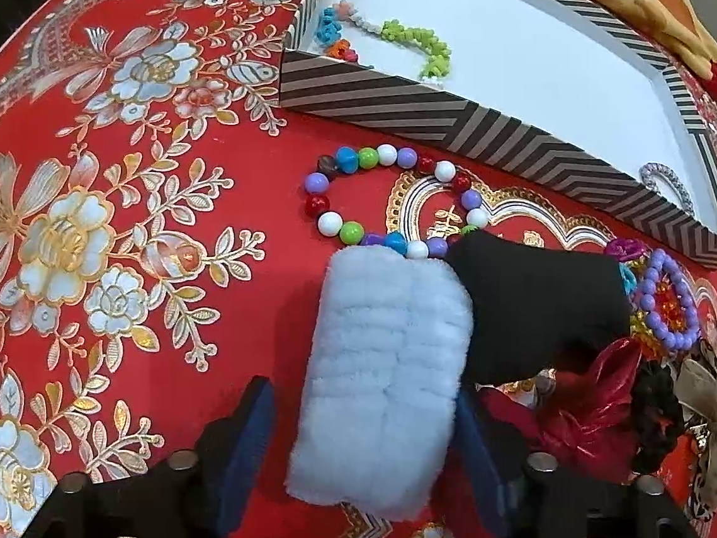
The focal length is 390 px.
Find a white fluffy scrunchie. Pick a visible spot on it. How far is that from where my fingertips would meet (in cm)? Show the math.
Where the fingertips would meet: pixel (359, 397), depth: about 13.1 cm
White fluffy scrunchie: pixel (395, 322), depth: about 10.9 cm
Ahead = object depth - fingertip depth = 10.9 - 13.1 = -2.2 cm
Right of the fingertips: about 1.0 cm
Down from the fingertips: about -2.7 cm
Straight-line distance = sqrt(ahead^2 + right^2 + down^2) = sqrt((-2.2)^2 + 1.0^2 + (-2.7)^2) = 3.6 cm
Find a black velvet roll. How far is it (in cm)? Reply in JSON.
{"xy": [545, 307], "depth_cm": 12.0}
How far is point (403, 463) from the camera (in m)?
0.10
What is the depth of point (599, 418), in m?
0.13
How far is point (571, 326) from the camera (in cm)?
12.5
